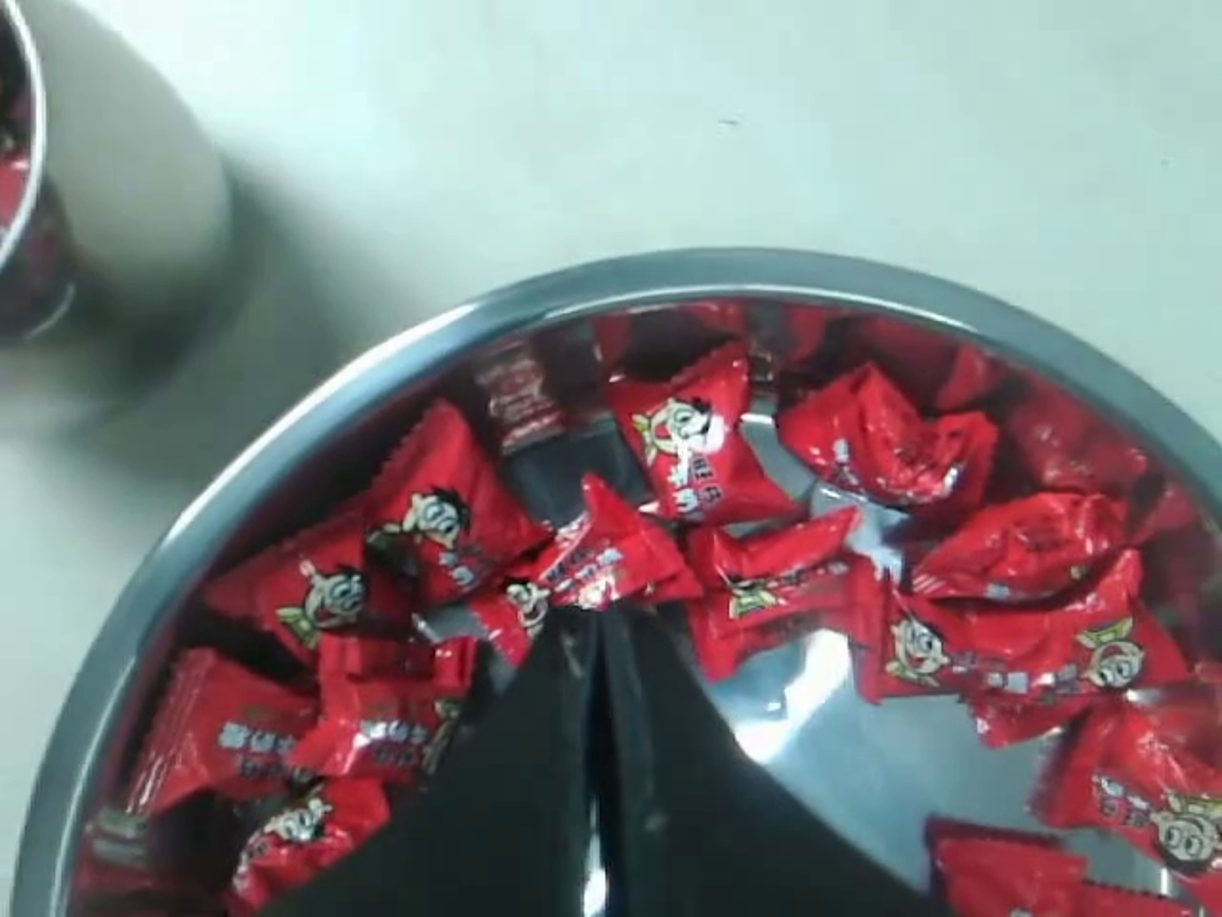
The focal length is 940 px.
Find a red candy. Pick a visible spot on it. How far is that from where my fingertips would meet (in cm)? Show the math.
Where the fingertips would meet: pixel (604, 671), depth ~ 12.0 cm
Red candy: pixel (680, 421), depth ~ 18.0 cm
Ahead = object depth - fingertip depth = 18.0 - 12.0 = 6.0 cm
Right of the fingertips ~ 1.4 cm
Down from the fingertips ~ -3.2 cm
Total distance = sqrt(ahead**2 + right**2 + down**2) = sqrt(6.0**2 + 1.4**2 + (-3.2)**2) = 6.9 cm
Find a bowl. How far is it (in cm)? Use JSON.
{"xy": [875, 768], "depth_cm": 19.2}
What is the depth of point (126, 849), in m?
0.165
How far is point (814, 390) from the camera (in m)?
0.185
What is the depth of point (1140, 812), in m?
0.178
